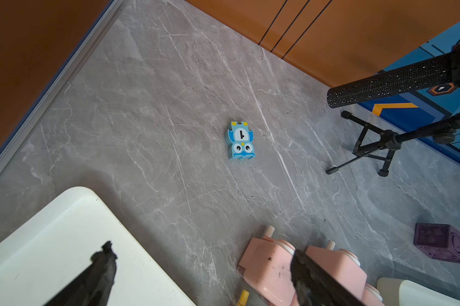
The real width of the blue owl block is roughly 2.1 inches.
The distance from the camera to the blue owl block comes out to 13.8 inches.
